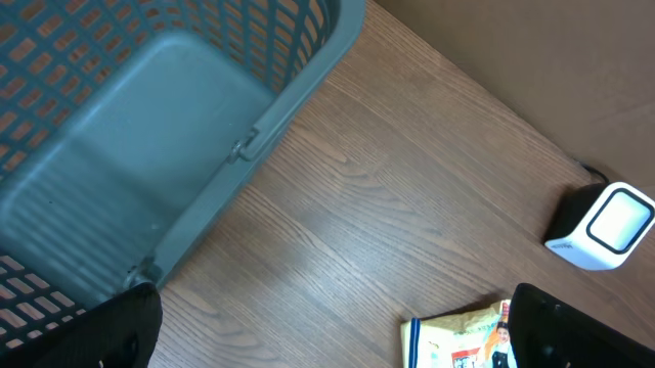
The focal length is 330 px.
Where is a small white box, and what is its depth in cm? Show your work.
Position in the image: (606, 214)
Edge pixels: (574, 263), (626, 184)
Span in the image = sqrt((626 - 574)^2 + (263 - 184)^2) = 95 px
True span: about 13.7 cm
Depth = focal length * true span / span in the image = 330 * 13.7 / 95 = 47.6 cm
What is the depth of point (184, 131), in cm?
45.7
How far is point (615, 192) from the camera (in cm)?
47.2
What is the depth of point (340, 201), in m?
0.50
